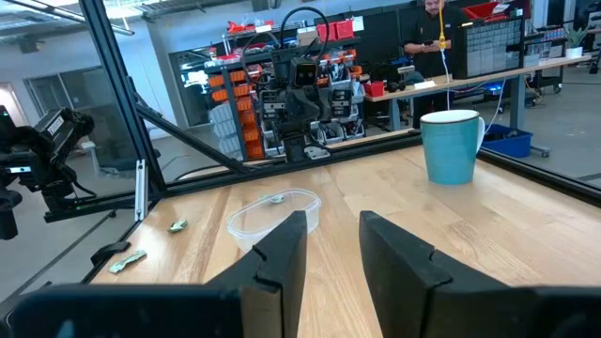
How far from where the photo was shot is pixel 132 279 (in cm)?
43.9

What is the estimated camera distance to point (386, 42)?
10.448ft

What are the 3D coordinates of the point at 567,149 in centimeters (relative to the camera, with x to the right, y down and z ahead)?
(208.8, -16.0, 236.2)

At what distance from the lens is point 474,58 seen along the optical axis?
2.263 m

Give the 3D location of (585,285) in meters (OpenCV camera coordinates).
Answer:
(0.273, 0.112, 0.291)

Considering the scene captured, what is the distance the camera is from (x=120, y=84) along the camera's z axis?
0.650 m

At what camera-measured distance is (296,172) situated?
29.82 inches

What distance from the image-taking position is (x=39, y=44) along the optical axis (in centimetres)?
405.4

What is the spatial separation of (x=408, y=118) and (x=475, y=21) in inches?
37.60

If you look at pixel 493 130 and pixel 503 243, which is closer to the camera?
pixel 503 243

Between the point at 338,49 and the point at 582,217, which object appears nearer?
the point at 582,217

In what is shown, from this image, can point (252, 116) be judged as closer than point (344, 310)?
No

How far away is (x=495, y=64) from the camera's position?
7.565 ft

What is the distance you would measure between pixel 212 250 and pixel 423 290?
0.456m

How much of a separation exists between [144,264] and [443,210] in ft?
1.549

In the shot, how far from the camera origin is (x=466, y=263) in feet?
1.142

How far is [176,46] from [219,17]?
30.02 inches
